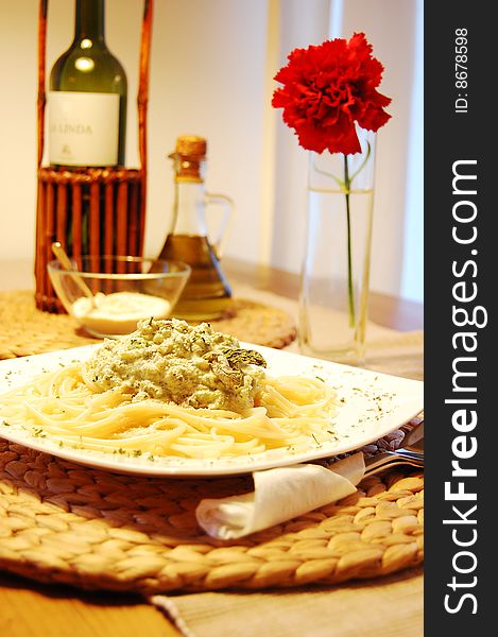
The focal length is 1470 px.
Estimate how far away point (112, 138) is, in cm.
135.5
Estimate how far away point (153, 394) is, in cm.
91.9
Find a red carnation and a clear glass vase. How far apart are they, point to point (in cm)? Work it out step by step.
Red carnation: at (331, 93), depth ≈ 113.7 cm
Clear glass vase: at (337, 254), depth ≈ 121.3 cm
Offset across the image ≈ 12.1 cm
Depth offset = 121.3 - 113.7 = 7.6 cm
Total distance = √(offset across the image² + depth offset²) = √(12.1² + 7.6²) = 14.3 cm
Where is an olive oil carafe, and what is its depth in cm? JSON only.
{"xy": [195, 235], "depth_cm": 137.1}
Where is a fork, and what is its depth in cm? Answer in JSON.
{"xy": [400, 453], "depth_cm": 91.5}
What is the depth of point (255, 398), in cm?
94.3
